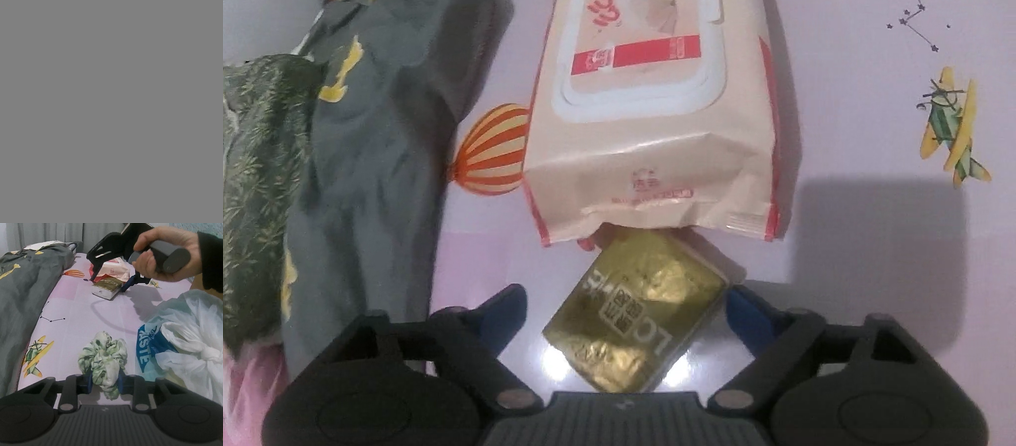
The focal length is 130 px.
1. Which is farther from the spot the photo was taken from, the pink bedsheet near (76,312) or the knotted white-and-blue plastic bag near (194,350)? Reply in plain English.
The pink bedsheet is the more distant one.
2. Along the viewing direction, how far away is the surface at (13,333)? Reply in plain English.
Estimated at 15.0 cm.
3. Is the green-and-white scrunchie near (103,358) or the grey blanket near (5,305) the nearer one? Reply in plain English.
The green-and-white scrunchie sits closer.
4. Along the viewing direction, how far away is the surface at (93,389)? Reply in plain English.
14.5 cm, roughly.
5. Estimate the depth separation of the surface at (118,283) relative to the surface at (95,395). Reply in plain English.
That's about 15.8 cm.
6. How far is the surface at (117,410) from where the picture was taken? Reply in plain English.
Roughly 5.7 cm.
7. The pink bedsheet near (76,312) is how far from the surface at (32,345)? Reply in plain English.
The distance is about 10.2 cm.
